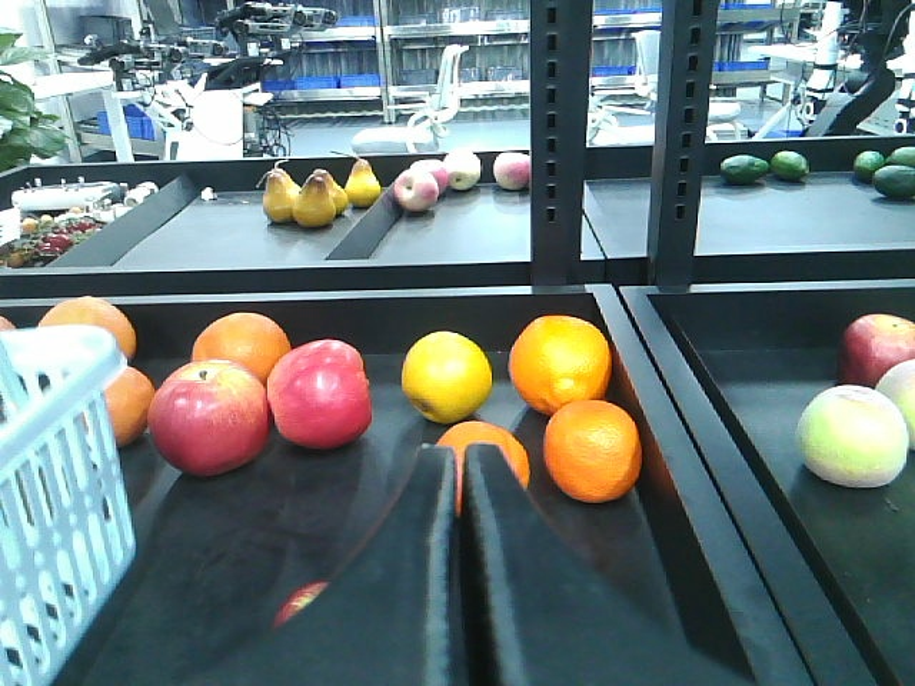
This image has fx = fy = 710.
Input: Going 13 centimeters along the direction the fingers point: short of the basket located at (67, 543) still?
Output: Yes
Input: To center the basket located at (67, 543) on the gripper's axis, what sideways and vertical motion is required (centimetres)? Positive means right and up.
Output: [-19.8, -17.2]
